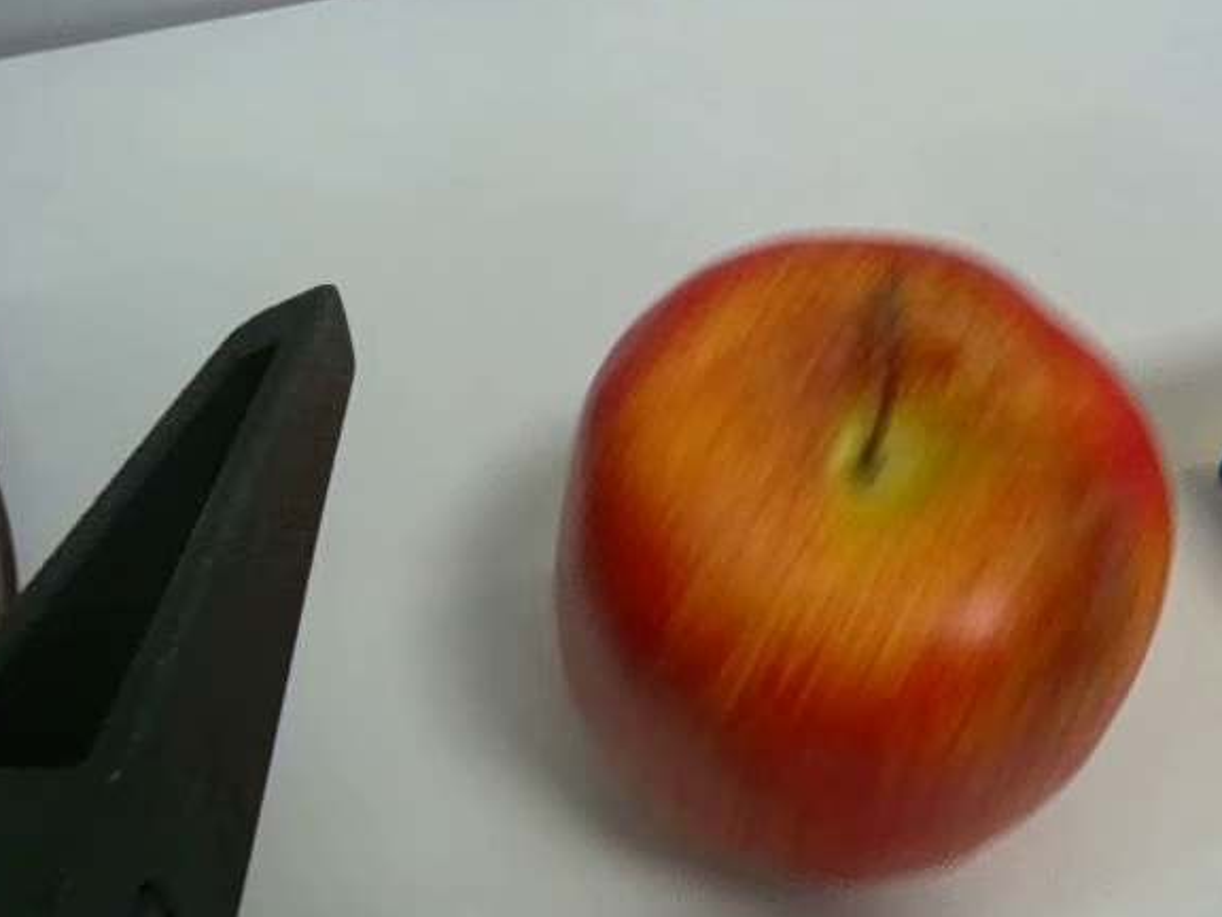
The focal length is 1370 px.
the apple_width (cm): 7.2
